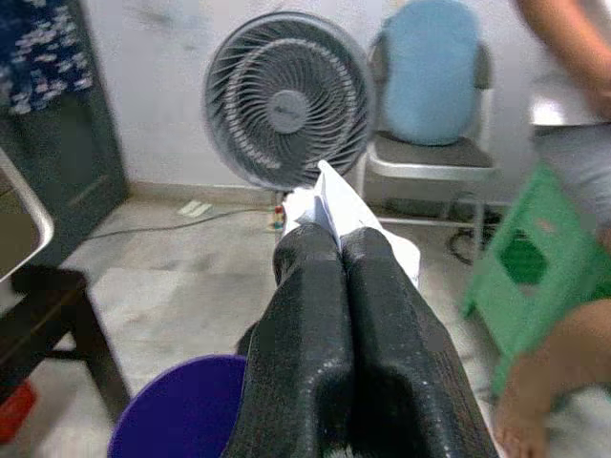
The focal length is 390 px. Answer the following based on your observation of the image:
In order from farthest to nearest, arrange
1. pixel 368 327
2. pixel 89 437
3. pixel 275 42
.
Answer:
pixel 89 437
pixel 275 42
pixel 368 327

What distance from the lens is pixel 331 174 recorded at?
0.356 feet

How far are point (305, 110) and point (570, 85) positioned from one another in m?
0.455

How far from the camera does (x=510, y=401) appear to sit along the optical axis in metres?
0.820

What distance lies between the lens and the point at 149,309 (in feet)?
3.695

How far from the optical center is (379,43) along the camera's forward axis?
4.040ft

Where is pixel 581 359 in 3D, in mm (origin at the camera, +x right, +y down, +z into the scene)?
(430, 205, 608)

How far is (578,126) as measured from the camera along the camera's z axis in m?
0.647

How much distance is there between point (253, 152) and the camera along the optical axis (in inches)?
23.80

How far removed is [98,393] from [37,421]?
230 mm

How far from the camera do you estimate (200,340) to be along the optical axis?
103.8cm

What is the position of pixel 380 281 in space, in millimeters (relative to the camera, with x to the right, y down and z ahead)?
(13, 10, 69)

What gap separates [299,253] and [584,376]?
28.96 inches

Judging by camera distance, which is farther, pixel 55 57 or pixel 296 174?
pixel 55 57

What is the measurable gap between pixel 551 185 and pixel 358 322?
91.8 centimetres

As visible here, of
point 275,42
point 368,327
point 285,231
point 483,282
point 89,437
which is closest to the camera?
point 368,327

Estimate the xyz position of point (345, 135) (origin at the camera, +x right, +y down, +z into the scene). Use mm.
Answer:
(59, -138, 581)

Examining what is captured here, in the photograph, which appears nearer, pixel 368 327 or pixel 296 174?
pixel 368 327

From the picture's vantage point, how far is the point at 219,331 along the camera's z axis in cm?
106.5

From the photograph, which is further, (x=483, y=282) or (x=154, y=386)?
(x=483, y=282)

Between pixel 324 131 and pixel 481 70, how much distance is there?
0.876 meters

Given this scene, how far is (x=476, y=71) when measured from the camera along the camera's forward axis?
1191 mm

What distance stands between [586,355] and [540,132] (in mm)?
393
